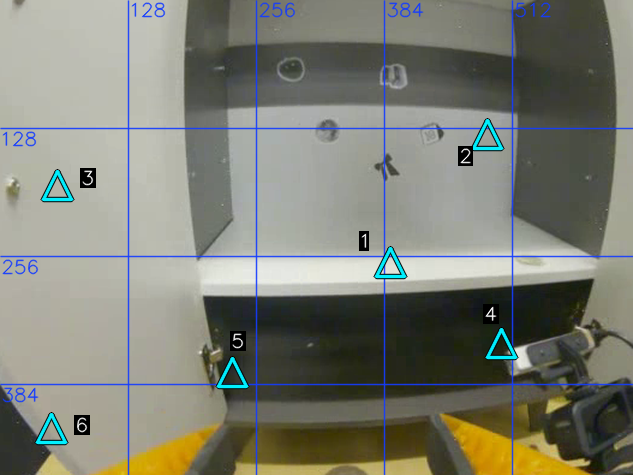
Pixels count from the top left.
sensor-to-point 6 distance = 14 cm
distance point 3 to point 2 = 63 cm
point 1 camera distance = 44 cm
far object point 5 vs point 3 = point 5
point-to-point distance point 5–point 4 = 42 cm
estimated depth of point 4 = 55 cm
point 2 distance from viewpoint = 60 cm
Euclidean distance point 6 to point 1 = 38 cm
